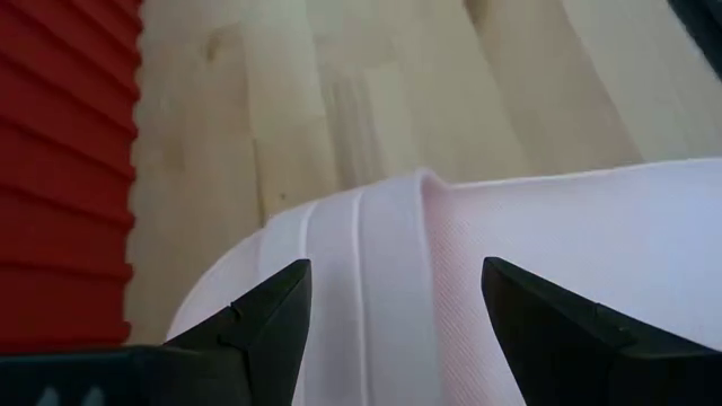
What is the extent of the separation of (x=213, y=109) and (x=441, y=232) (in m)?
0.163

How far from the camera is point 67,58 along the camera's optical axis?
0.655ft

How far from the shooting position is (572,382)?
0.067 meters

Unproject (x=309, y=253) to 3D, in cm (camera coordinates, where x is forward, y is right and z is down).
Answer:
(14.3, -2.1, 1.8)

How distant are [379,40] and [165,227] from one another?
0.166 meters

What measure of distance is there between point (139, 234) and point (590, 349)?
228mm

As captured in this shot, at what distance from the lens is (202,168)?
0.217 meters

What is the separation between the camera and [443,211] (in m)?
0.164

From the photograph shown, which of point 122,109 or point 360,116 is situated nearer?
point 360,116

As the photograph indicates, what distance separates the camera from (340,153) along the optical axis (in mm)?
198

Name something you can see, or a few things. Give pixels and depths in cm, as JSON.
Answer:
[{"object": "pink slide", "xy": [509, 236], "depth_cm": 15.2}]

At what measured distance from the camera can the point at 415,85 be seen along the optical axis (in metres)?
0.201

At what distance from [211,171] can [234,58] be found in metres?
0.081

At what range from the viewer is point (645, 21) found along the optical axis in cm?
18.2

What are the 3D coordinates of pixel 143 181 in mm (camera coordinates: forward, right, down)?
(224, -136, -16)

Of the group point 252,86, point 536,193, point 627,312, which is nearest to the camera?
point 627,312

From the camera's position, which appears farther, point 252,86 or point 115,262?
point 252,86

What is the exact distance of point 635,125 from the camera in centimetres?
16.7
